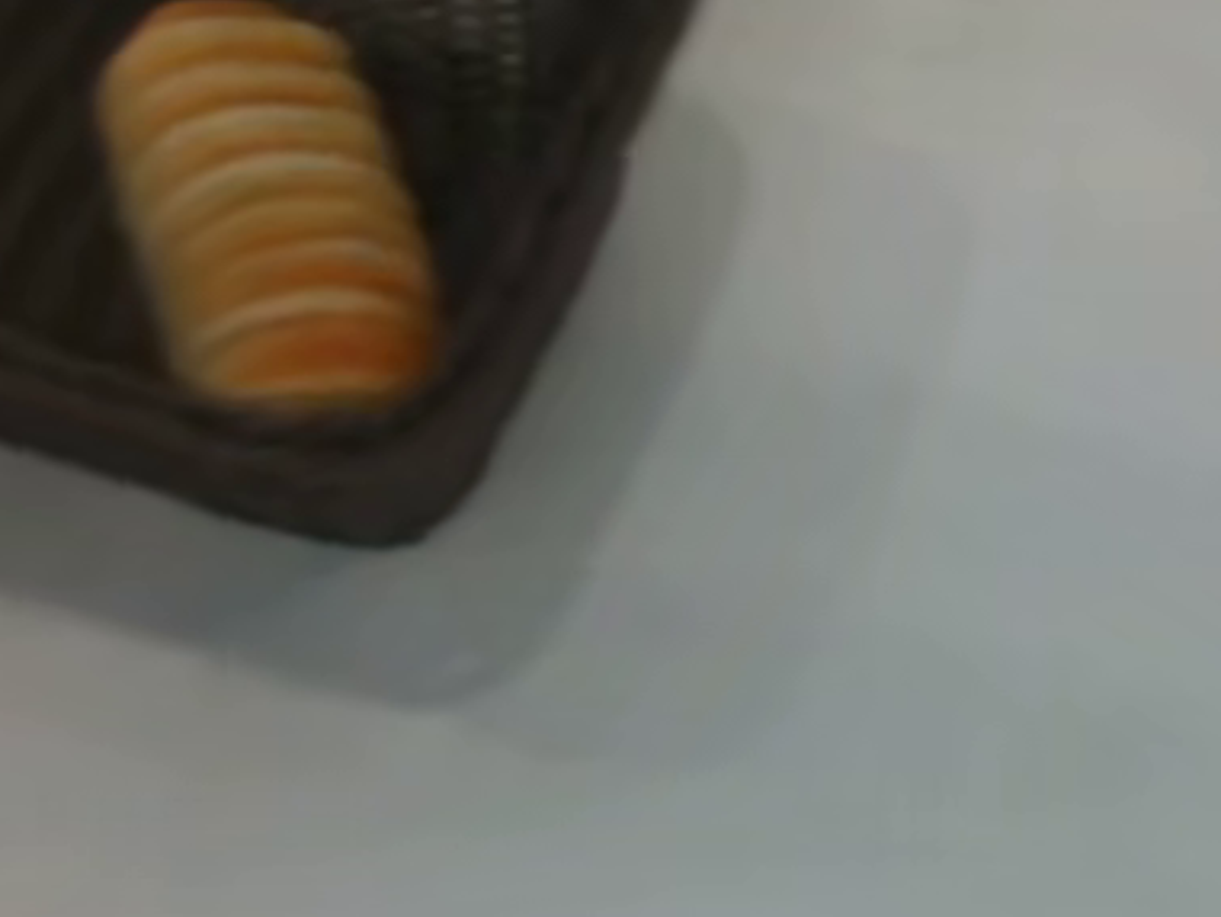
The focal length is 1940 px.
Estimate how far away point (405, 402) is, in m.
0.380
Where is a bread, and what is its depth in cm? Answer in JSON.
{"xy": [267, 242], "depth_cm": 43.2}
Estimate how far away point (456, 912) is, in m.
0.437
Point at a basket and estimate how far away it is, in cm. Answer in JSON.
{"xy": [334, 482], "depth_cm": 38.1}
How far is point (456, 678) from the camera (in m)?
0.463
